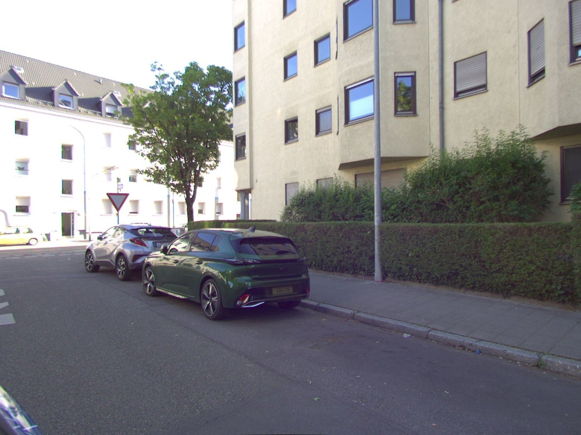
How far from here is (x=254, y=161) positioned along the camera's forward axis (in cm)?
1754

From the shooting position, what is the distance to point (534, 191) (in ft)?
26.7

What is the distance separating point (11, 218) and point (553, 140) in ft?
113

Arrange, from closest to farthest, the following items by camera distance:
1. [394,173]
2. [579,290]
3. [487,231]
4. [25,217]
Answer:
1. [579,290]
2. [487,231]
3. [394,173]
4. [25,217]

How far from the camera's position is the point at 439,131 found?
1052cm

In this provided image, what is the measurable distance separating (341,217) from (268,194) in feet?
21.1

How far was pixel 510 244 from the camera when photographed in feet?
20.5

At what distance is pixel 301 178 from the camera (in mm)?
14967

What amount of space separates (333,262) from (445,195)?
3.17 metres

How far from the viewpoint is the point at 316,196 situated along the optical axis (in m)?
11.9

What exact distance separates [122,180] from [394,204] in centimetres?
3162

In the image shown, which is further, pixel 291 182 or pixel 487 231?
pixel 291 182

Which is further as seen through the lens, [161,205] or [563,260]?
[161,205]

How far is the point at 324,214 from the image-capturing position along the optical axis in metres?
12.4

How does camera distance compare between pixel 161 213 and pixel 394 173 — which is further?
pixel 161 213

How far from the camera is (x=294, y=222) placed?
12.4m

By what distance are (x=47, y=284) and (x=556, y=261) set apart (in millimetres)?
11049

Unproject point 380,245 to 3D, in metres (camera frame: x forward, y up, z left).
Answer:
(8.30, -0.63, -2.05)

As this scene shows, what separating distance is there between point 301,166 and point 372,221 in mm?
5914

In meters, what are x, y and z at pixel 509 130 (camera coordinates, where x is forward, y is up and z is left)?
(9.15, 2.13, -5.50)

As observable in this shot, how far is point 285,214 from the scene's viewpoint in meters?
12.9

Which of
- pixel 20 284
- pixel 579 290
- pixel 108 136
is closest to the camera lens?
pixel 579 290

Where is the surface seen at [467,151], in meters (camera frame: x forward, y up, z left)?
(9.51, 1.68, -4.63)
